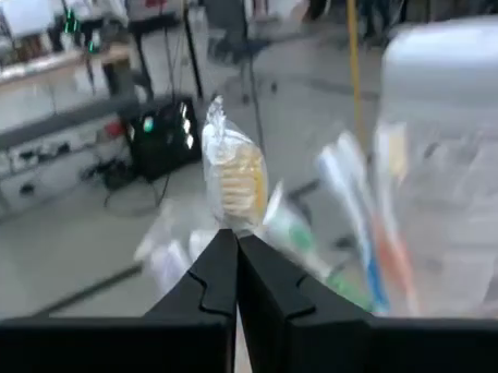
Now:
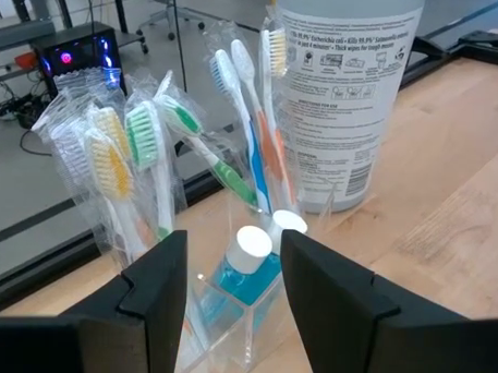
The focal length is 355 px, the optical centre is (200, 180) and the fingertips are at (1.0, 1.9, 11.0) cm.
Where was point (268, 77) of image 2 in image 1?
[385, 180]
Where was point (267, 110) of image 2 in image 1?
[385, 216]
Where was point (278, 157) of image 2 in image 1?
[400, 266]
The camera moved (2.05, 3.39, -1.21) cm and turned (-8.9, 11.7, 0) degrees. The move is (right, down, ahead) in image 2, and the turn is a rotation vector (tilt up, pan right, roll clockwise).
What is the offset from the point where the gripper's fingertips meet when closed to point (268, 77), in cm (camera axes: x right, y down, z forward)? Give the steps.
Match in image 1: (385, 180)
Lens distortion: small
Corrected for the turn = (385, 180) rotated by (8.9, -11.7, 0) degrees = (302, 126)
Shift in y = 126 − 77 = 49 px
Pixels from centre = 126 − 180 = -54 px
Depth = (focal length × move down − pixels from centre × move ahead) ÷ shift = (355 × 3.39 − (-54) × (-1.21)) ÷ 49 = (1203.45 − 65.34) ÷ 49 = 1138.11 ÷ 49 = 23.2 cm
Right of the camera = (x − centre x) × depth ÷ focal length = (268 − 200) × 23.2 ÷ 355 = 4.4 cm
Down from the camera = (y − centre y) × depth ÷ focal length = (77 − 180) × 23.2 ÷ 355 = -6.7 cm
Offset = (right, down, depth) − fingertips = (4.4, -6.7, 23.2) − (1.0, 1.9, 11.0) = (3.4, -8.6, 12.2) cm
Would closing now pinch that exact spot? no
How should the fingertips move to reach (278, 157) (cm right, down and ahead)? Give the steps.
Match in image 1: (400, 266)
Lens distortion: small
Corrected for the turn = (400, 266) rotated by (8.9, -11.7, 0) degrees = (310, 204)
Shift in y = 204 − 157 = 47 px
Pixels from centre = 204 − 180 = 24 px
Depth = (focal length × move down − pixels from centre × move ahead) ÷ shift = (355 × 3.39 − 24 × (-1.21)) ÷ 47 = (1203.45 − (-29.04)) ÷ 47 = 1232.49 ÷ 47 = 26.2 cm
Right of the camera = (x − centre x) × depth ÷ focal length = (278 − 200) × 26.2 ÷ 355 = 5.8 cm
Down from the camera = (y − centre y) × depth ÷ focal length = (157 − 180) × 26.2 ÷ 355 = -1.7 cm
Offset = (right, down, depth) − fingertips = (5.8, -1.7, 26.2) − (1.0, 1.9, 11.0) = (4.8, -3.6, 15.2) cm
Would closing now pinch that exact spot? no
